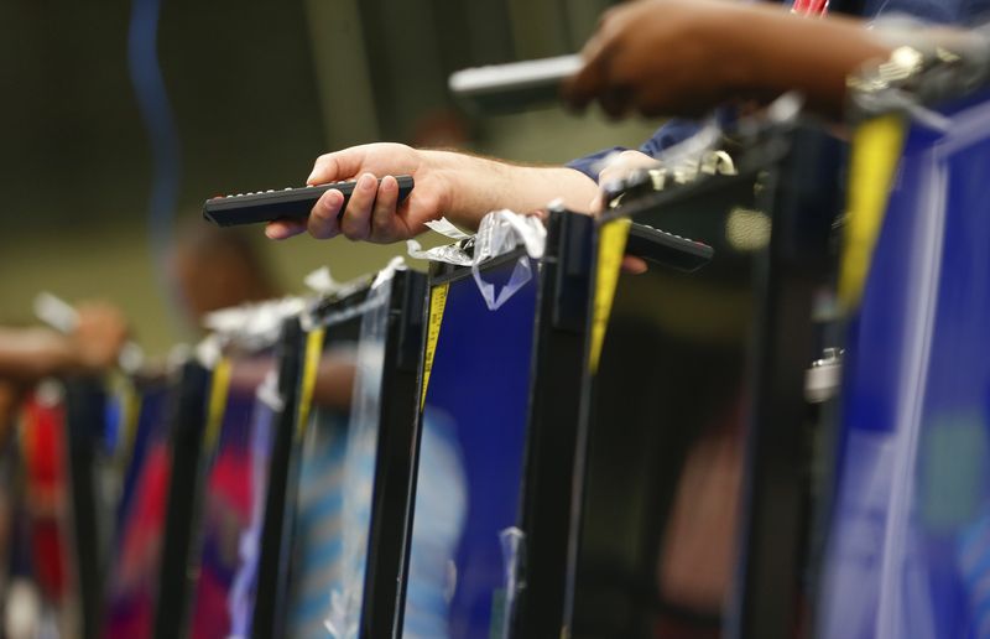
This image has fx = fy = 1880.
### Tell me the distance between the crinkled plastic at column 503, row 243 and the black remote control at column 280, row 203.
It's about 20 cm.

